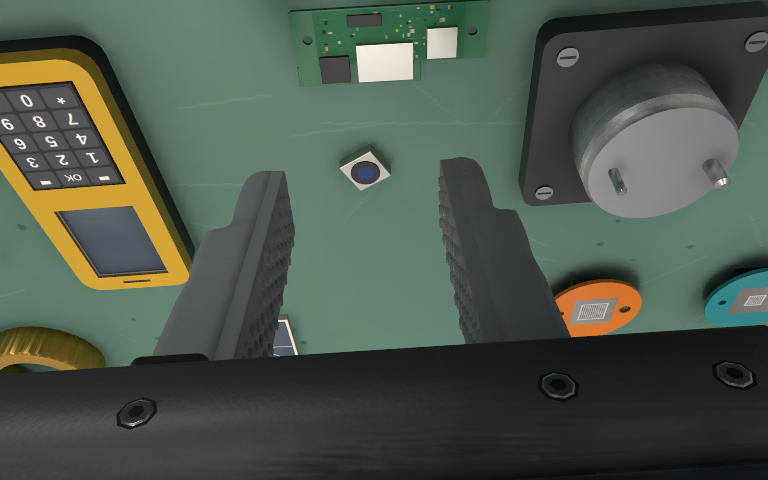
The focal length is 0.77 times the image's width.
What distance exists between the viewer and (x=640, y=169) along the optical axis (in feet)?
0.650

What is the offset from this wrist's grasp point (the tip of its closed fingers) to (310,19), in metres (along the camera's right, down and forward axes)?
(-0.018, -0.058, 0.027)

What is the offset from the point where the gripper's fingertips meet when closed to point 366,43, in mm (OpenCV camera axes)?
(-1, -53, 33)

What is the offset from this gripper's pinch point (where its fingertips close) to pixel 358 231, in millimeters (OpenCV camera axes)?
(-6, 8, 102)

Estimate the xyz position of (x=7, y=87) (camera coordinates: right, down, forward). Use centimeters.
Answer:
(-11.9, -4.8, 18.9)

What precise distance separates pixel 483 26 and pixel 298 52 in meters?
0.061

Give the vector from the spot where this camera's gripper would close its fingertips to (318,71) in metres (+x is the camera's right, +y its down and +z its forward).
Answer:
(-0.017, -0.046, 0.041)

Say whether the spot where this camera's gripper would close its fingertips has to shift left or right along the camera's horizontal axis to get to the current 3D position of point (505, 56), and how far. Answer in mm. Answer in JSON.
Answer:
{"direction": "right", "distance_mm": 47}

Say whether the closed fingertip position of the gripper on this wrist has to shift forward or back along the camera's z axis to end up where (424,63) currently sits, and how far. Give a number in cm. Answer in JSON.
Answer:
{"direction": "forward", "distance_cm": 4.1}

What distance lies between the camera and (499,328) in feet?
0.327

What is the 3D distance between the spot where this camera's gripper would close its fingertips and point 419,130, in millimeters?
71

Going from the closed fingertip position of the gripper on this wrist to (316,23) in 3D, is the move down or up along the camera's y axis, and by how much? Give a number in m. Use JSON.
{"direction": "up", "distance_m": 0.058}

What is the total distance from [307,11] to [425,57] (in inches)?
1.64

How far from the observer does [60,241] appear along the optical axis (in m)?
0.242

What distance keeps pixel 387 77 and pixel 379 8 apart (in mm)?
24

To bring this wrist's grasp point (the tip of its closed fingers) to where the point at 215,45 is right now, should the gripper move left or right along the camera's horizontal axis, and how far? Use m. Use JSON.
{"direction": "left", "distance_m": 0.050}

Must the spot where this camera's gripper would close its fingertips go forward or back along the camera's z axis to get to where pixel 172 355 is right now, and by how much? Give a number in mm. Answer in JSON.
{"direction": "back", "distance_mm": 70}

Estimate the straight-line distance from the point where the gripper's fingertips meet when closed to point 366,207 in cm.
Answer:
9.1

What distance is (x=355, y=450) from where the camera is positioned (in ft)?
0.213

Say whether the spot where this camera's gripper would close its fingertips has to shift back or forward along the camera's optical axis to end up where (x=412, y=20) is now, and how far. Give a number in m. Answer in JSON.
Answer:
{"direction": "forward", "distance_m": 0.028}
